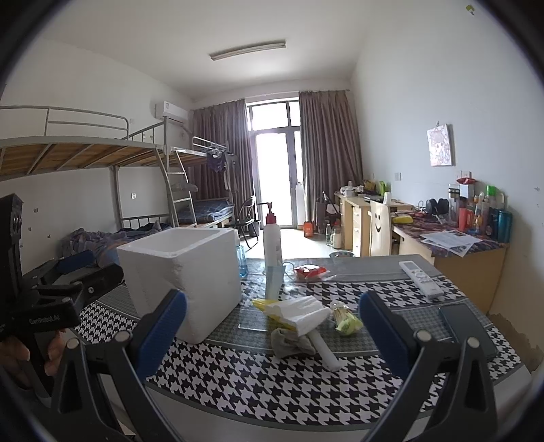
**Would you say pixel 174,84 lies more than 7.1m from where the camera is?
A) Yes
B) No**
B) No

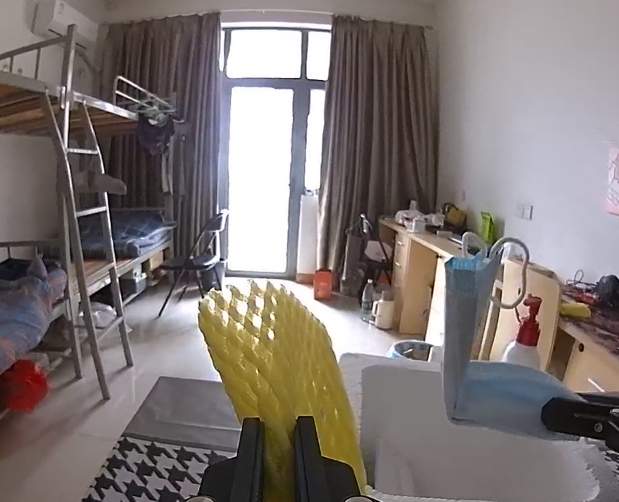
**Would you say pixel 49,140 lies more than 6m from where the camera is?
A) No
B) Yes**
A) No

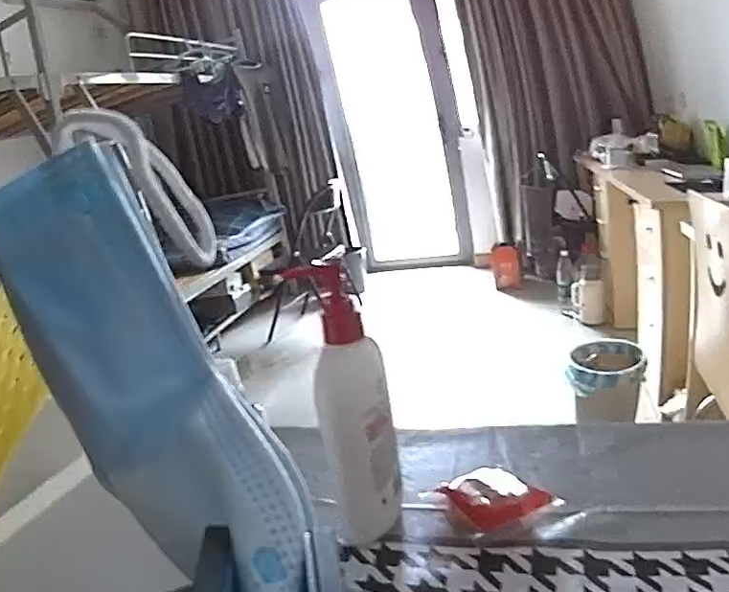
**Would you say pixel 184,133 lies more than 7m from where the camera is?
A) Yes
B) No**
B) No

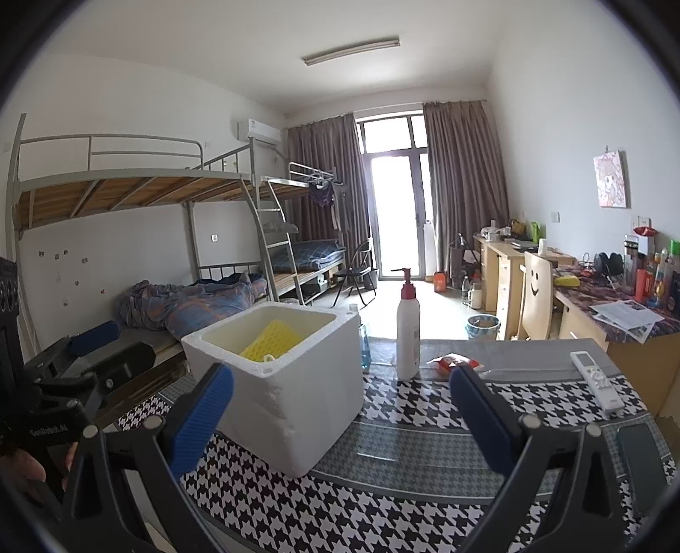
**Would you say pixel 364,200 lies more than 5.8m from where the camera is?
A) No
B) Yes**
A) No

